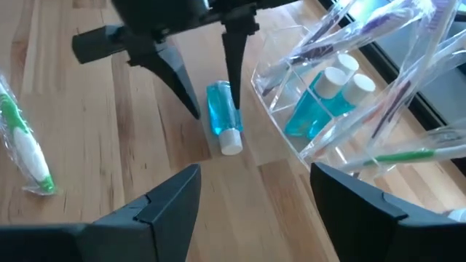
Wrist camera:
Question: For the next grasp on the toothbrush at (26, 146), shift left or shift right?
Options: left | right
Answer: left

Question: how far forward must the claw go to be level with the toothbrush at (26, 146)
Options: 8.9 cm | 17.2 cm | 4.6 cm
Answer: 8.9 cm

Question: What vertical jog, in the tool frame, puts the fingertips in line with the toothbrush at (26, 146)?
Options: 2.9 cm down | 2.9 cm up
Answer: 2.9 cm down

